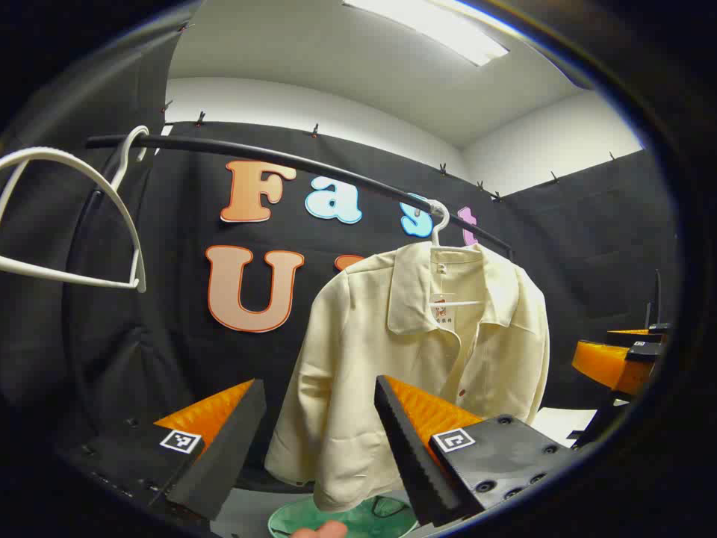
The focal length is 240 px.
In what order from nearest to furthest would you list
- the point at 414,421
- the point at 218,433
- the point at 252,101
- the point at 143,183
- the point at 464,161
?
1. the point at 218,433
2. the point at 414,421
3. the point at 143,183
4. the point at 252,101
5. the point at 464,161

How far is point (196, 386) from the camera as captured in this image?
1.990ft

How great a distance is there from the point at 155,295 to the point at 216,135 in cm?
81.1

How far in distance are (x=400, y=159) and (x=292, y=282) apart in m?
0.89

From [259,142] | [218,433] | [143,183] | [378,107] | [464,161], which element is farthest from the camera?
[464,161]

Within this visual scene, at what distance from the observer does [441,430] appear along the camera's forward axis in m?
0.08

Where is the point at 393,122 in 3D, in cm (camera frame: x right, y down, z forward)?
(37.1, -144.7, 171.6)

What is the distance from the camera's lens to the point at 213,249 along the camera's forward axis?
27.29 inches

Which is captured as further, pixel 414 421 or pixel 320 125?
pixel 320 125

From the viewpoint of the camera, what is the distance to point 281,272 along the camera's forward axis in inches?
29.96

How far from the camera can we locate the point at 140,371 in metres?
0.46

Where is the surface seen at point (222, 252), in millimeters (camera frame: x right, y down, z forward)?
(-448, -63, 702)

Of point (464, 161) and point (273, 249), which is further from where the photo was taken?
point (464, 161)

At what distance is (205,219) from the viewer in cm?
70.3

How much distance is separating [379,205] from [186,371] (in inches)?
41.69

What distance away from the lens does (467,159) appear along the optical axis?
207.9cm

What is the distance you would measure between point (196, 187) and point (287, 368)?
2.712ft

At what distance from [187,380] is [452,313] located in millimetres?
867

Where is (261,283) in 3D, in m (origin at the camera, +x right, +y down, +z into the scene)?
(-0.316, 0.054, 0.736)

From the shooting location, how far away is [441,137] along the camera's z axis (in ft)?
6.61

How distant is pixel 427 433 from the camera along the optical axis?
0.264ft

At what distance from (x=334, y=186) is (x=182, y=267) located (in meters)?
0.68
